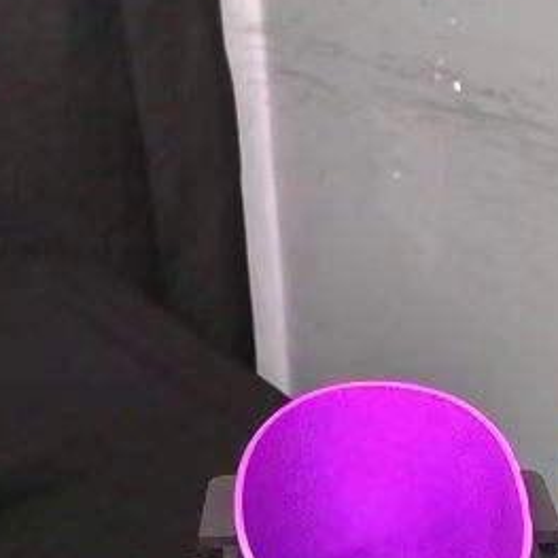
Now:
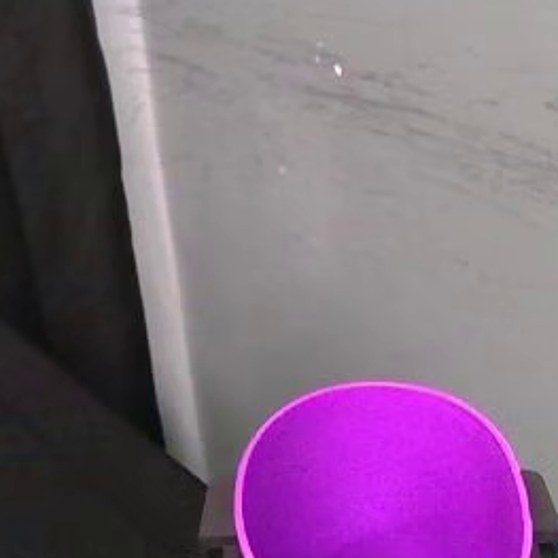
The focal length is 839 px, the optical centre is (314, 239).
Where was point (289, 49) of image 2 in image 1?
[410, 67]
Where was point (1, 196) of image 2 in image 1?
[138, 193]
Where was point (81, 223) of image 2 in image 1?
[205, 220]
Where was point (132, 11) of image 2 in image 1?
[255, 29]
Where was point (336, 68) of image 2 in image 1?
[455, 85]
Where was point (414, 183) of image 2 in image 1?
[526, 189]
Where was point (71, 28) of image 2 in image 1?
[205, 44]
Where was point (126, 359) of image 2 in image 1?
[235, 347]
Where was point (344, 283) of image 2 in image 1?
[452, 279]
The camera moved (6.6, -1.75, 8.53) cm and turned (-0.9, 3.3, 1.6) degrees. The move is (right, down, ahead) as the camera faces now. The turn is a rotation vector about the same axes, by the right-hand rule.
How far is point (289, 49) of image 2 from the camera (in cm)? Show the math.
In image 1: (410, 67)
Lens distortion: small
Corrected for the turn = (410, 67) rotated by (0.9, -3.3, -1.6) degrees = (357, 52)
Parallax in x = 357 - 289 = 68 px
Pixels from centre = 357 - 314 = 43 px
Depth = (focal length · move right - pixels from centre · move ahead) / parallax = (839 · 6.6 - 43 · 8.53) / 68 = (5537.4 - 366.79) / 68 = 5170.61 / 68 = 76.0 cm
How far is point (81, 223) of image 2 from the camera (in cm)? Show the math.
In image 1: (205, 220)
Lens distortion: small
Corrected for the turn = (205, 220) rotated by (0.9, -3.3, -1.6) degrees = (155, 210)
Parallax in x = 155 - 81 = 74 px
Pixels from centre = 155 - 314 = -159 px
Depth = (focal length · move right - pixels from centre · move ahead) / parallax = (839 · 6.6 - (-159) · 8.53) / 74 = (5537.4 - (-1356.27)) / 74 = 6893.67 / 74 = 93.2 cm
